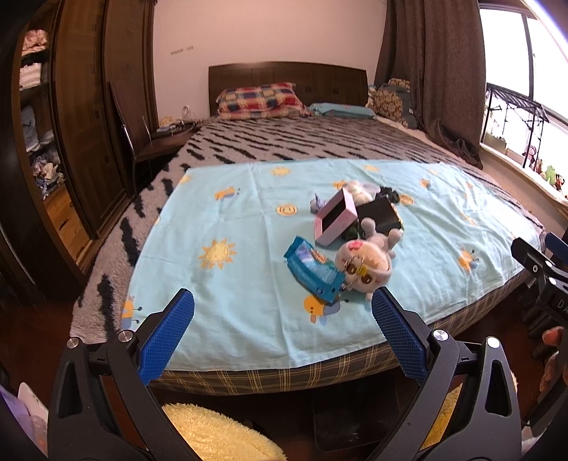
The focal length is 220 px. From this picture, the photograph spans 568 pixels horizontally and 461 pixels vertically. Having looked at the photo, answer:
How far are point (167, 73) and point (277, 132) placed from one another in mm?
1405

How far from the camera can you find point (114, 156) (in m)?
1.05

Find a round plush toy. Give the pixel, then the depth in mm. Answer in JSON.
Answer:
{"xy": [367, 266], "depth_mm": 242}

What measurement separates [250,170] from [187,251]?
1.140 feet

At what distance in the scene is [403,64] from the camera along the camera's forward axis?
1.35 metres

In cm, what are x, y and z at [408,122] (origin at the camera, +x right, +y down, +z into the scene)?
(101.3, -86.1, 142.3)

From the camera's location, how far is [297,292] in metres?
0.28

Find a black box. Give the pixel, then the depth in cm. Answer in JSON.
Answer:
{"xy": [382, 216], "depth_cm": 35.1}

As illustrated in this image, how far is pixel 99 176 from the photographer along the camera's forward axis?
931mm

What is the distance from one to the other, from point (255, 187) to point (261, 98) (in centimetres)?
126.2

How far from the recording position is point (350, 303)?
260mm

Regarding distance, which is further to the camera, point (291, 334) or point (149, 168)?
point (149, 168)

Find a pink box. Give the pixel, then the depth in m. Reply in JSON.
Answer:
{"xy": [336, 221], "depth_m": 0.317}

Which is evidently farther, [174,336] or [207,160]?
[207,160]

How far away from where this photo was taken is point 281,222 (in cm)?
40.0

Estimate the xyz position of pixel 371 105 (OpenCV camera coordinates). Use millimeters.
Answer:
(839, -1190, 1747)

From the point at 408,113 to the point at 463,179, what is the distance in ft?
3.78

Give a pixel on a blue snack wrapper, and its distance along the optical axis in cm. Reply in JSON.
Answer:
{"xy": [314, 271], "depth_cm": 26.7}

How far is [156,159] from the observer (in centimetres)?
133.9

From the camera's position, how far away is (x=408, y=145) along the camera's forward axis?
38.53 inches

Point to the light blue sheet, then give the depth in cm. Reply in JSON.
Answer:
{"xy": [227, 290], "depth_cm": 27.7}

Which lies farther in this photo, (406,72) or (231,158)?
(406,72)
